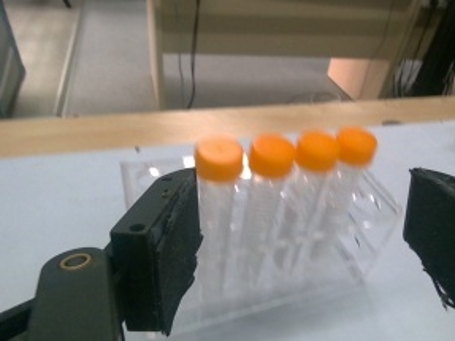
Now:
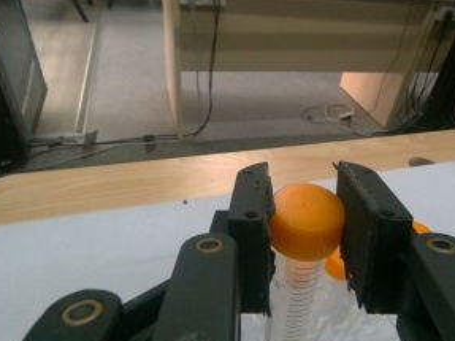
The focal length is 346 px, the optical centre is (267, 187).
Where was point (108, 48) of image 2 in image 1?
[91, 34]
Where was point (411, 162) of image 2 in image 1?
[384, 123]
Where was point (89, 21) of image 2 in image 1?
[73, 7]
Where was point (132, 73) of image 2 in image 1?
[115, 60]
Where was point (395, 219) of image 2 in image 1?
on the gripper
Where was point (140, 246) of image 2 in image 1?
[82, 189]
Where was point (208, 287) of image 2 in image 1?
on the gripper
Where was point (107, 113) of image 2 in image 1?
[88, 98]
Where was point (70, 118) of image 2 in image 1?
[49, 102]
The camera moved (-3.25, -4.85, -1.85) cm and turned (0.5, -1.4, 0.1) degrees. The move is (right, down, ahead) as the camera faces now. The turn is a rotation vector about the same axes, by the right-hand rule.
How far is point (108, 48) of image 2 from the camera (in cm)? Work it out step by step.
Same point in image 1: (91, 34)
Lens distortion: small
Without the rotation = (91, 34) rotated by (-0.5, 1.4, -0.1) degrees = (102, 40)
Disparity in y = 40 - 48 = -8 px, too small to triangulate
Depth by eye: about 237.1 cm
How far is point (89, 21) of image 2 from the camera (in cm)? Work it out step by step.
Same point in image 1: (73, 7)
Lens distortion: small
Without the rotation = (73, 7) rotated by (-0.5, 1.4, -0.1) degrees = (84, 13)
Disparity in y = 13 - 21 = -8 px, too small to triangulate
Depth by eye: about 274.9 cm
